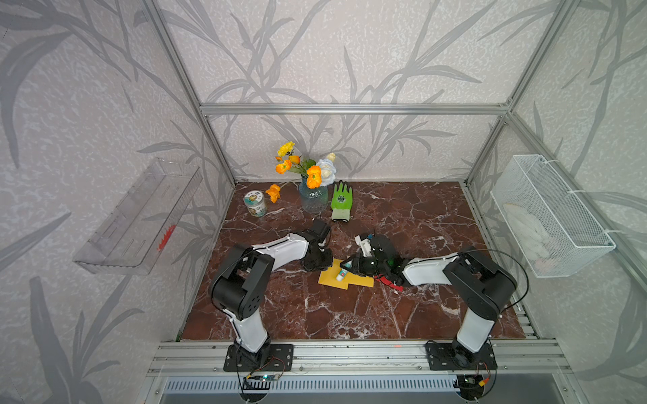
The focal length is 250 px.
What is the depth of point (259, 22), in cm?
76.4
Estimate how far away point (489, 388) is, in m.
0.699
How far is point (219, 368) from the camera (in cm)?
73.6
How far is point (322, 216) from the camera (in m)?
1.097
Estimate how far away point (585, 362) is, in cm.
69.4
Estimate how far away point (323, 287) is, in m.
0.893
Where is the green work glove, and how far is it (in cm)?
(341, 203), 113.7 cm
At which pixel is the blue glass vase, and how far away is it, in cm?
(314, 201), 111.2 cm
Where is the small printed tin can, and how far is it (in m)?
(255, 203), 1.050 m
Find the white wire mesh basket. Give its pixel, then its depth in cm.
(554, 239), 76.8 cm
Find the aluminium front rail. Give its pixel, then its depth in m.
(521, 358), 0.765 m
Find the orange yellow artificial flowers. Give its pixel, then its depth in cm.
(321, 173), 79.8 cm
